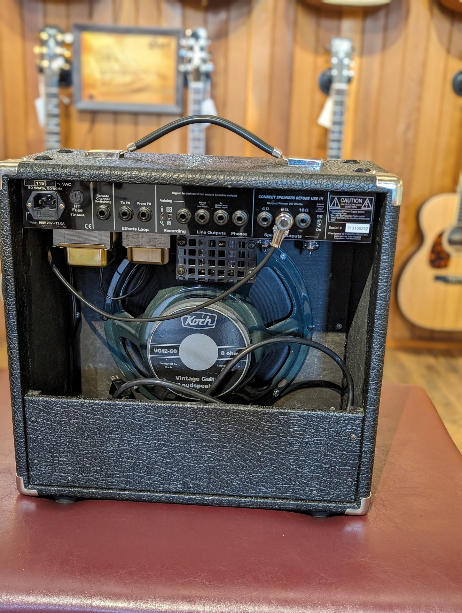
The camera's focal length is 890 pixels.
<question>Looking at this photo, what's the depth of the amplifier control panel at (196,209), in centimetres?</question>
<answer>103.7</answer>
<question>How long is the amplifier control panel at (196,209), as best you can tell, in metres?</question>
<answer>0.405</answer>
